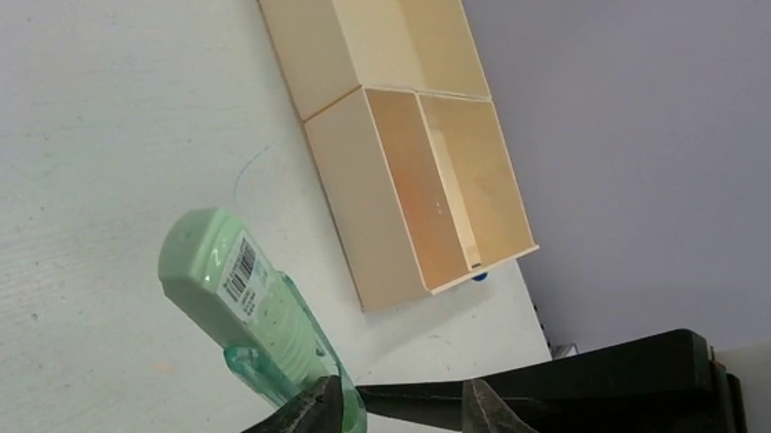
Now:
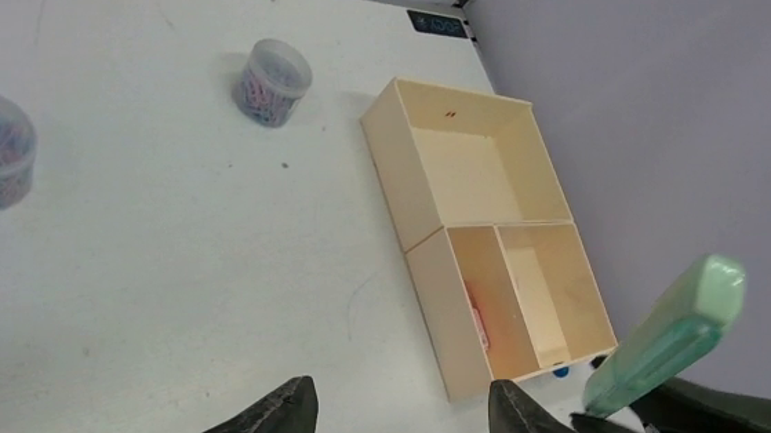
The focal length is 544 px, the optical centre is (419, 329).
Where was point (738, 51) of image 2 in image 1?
out of view
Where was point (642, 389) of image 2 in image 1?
moved
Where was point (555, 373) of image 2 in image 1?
[474, 278]
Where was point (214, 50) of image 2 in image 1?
out of view
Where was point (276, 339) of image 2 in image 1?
[137, 235]
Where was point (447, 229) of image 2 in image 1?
[365, 91]
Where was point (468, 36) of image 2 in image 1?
out of view
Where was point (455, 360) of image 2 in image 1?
[373, 262]
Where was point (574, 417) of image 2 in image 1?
moved
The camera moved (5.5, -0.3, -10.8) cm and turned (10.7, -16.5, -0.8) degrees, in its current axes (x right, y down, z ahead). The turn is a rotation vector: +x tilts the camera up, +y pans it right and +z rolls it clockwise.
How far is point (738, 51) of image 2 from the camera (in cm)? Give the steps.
In image 1: out of view, so can't triangulate
Depth by eye ≈ 61.4 cm
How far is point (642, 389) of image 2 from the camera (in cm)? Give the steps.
In image 1: it moved, so can't triangulate
Depth by eye ≈ 16.6 cm
